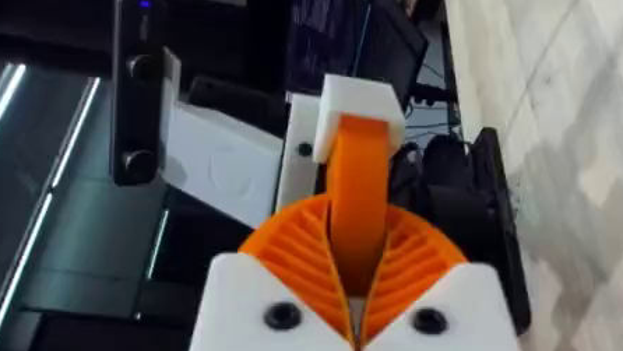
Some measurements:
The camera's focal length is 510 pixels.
Q1. I need the actual distance from the surface at (45,203) to the surface at (66,158), not the on-screen one. [m] Roughly is fine. Tell me briefly.
A1. Taking depth into account, the surface at (45,203) and the surface at (66,158) are 0.3 m apart.

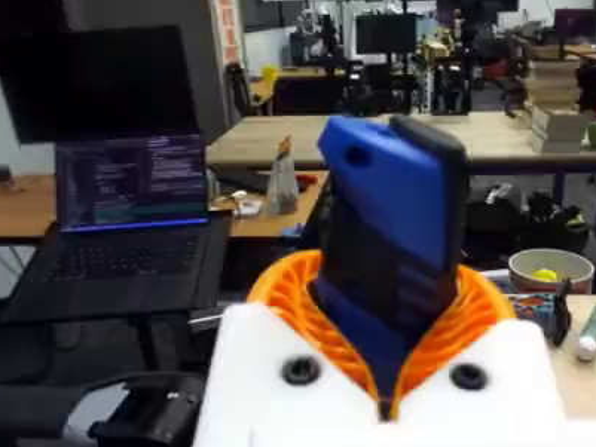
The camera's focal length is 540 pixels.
Q2. I need the actual distance from the surface at (95,259) to the surface at (540,119), not the on-screen one. [m] Roughly is fine. Tell me briefly.
A2. Taking depth into account, the surface at (95,259) and the surface at (540,119) are 1.8 m apart.

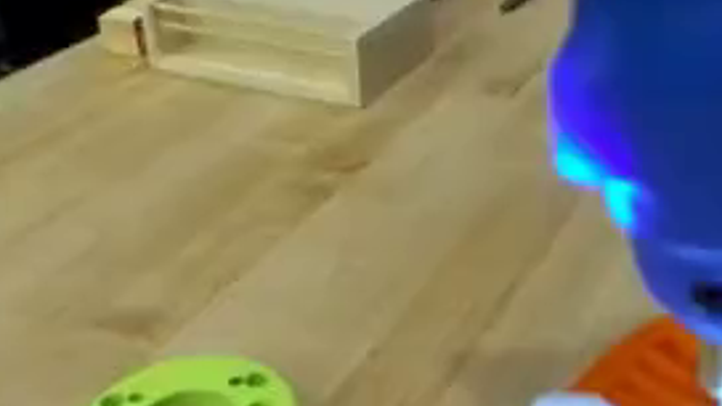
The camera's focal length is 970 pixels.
Q3. I need the actual distance from the surface at (476,72) to the surface at (675,54), not the on-screen one. [m] Roughly is fine. Tell me briefly.
A3. Taking depth into account, the surface at (476,72) and the surface at (675,54) are 0.6 m apart.

